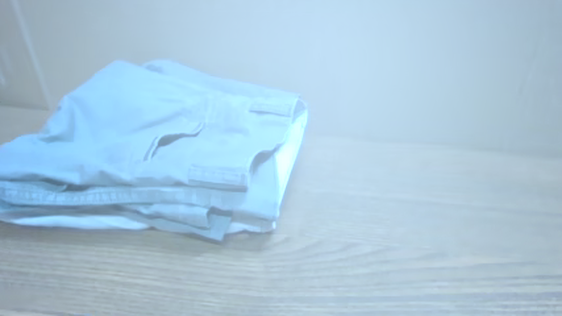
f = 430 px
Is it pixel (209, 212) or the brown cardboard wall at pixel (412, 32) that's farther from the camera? the brown cardboard wall at pixel (412, 32)
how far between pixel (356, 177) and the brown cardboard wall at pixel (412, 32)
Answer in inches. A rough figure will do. 8 inches
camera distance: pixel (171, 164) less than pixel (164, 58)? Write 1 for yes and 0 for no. 1
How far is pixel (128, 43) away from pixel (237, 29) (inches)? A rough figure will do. 6 inches
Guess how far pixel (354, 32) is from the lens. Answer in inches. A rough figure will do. 21 inches
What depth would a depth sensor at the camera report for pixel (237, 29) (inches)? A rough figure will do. 22 inches
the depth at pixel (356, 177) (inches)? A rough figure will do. 20 inches
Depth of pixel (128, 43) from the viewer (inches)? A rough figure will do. 24 inches
